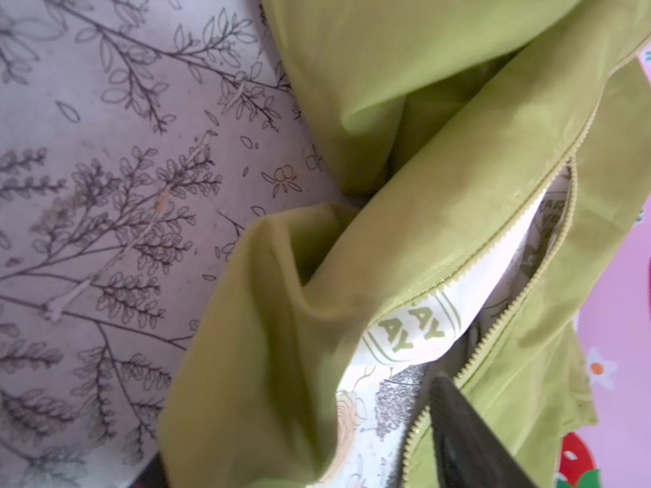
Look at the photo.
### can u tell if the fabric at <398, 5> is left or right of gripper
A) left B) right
B)

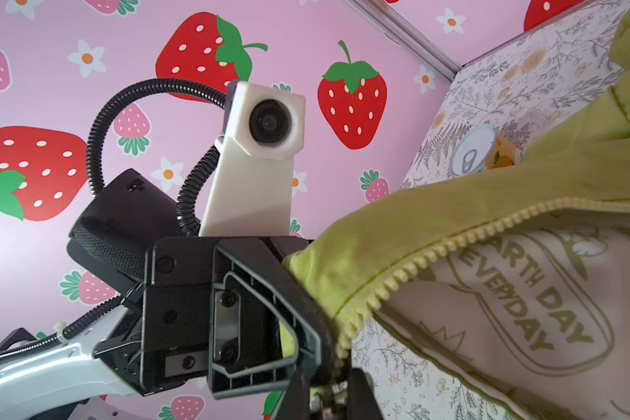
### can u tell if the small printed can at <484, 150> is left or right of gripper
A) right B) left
A)

